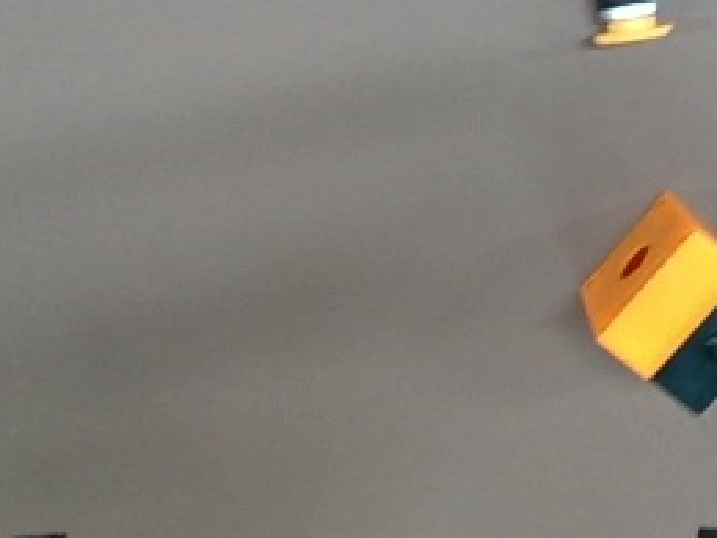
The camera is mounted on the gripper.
- Give me the range from the camera to the surface at (577, 106). Give it in cm.
- Close to 54.0 cm.
- What's the range from the camera to the surface at (307, 108)? Give it in cm.
- Around 55.3 cm.
- How do the surface at (241, 509) and the surface at (459, 53) compare, which is closer to the camera?
- Closer: the surface at (459, 53)
- What's the straight distance from the surface at (266, 211) over to the surface at (577, 106)? Give it in cm.
- About 17.3 cm.
- distance from camera to the surface at (266, 211)? Give it in cm.
- Around 57.3 cm.
- Tell me the distance from the camera to the surface at (266, 235). Give it in cm.
- Close to 57.7 cm.
